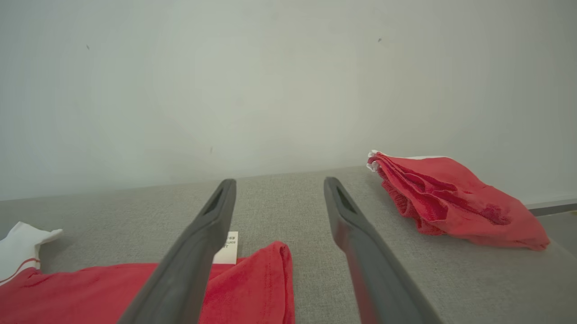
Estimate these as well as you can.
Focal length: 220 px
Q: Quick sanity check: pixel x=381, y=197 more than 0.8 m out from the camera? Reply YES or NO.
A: NO
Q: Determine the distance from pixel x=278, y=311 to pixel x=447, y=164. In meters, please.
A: 0.301 m
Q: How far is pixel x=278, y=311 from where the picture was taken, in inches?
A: 7.1 in
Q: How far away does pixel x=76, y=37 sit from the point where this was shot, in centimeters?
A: 40.6 cm
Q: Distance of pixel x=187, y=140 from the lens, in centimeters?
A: 51.7 cm
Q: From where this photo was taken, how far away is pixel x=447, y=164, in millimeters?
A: 315 mm
